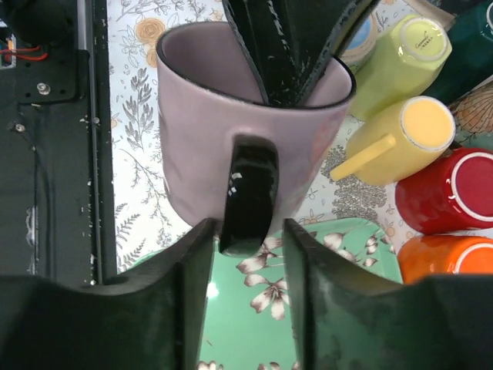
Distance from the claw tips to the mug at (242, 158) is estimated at 5.5 centimetres.
